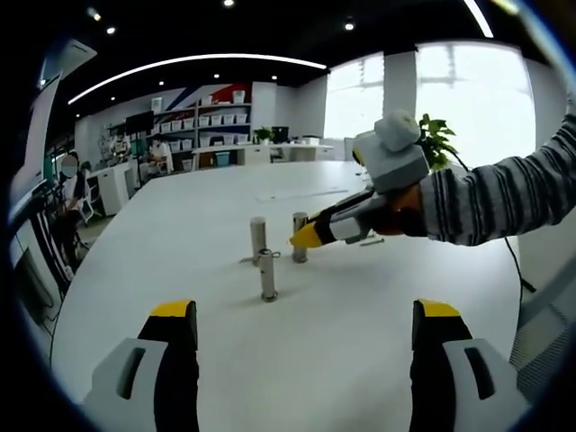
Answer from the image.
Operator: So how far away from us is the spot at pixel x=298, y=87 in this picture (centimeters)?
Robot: Depth: 503.6 cm.
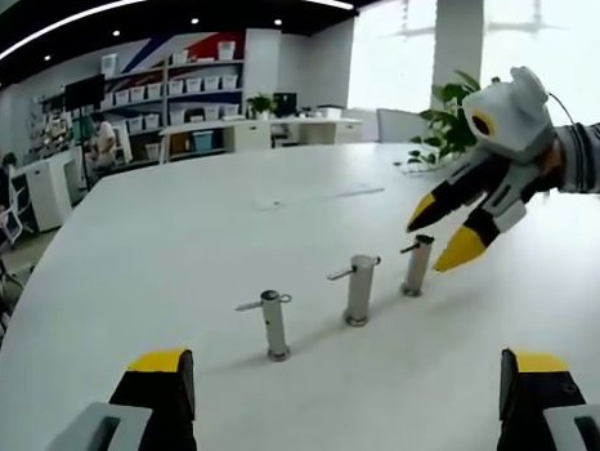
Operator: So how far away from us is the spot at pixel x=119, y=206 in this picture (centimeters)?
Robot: Depth: 52.0 cm.
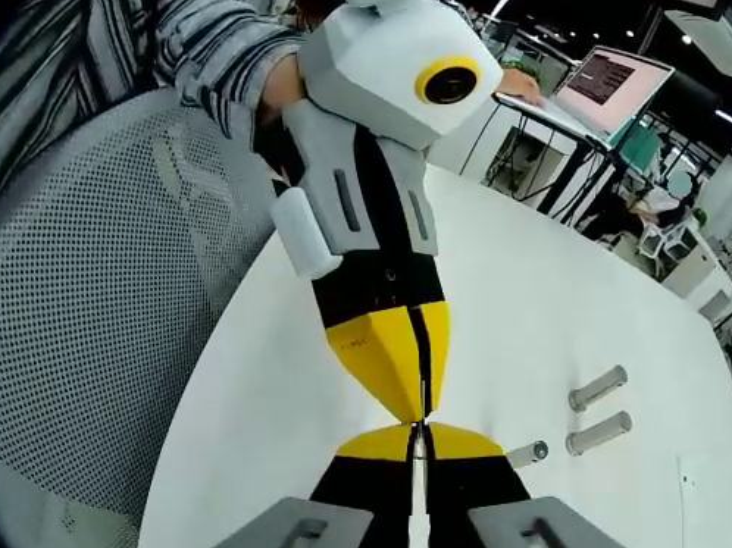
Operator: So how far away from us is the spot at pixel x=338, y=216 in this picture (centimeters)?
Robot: Depth: 10.5 cm.
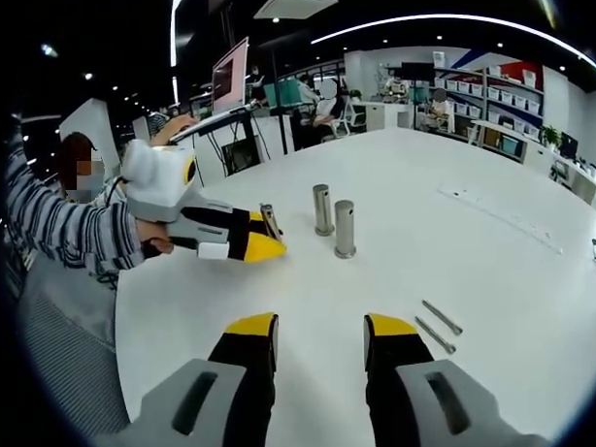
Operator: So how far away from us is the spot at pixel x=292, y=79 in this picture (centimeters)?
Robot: Depth: 140.9 cm.
